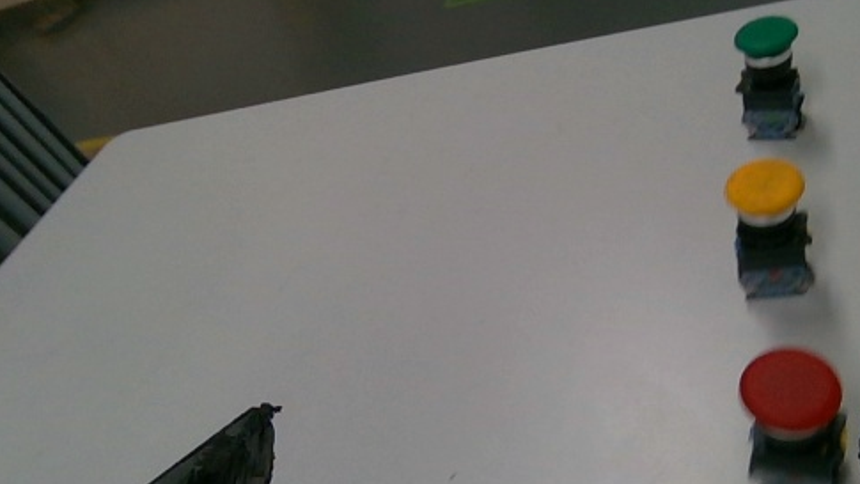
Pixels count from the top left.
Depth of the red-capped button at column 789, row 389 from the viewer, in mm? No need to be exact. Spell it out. Two hundred eighty-three millimetres
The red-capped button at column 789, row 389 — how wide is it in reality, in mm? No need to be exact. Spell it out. Thirty-eight millimetres
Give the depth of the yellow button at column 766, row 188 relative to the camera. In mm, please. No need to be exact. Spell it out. Three hundred sixty-three millimetres
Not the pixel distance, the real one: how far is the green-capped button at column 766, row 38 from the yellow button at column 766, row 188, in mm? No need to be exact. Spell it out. One hundred thirty-four millimetres
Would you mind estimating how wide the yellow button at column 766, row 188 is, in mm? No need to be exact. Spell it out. Thirty-eight millimetres
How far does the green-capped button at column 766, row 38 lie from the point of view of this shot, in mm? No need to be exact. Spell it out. Four hundred forty-one millimetres
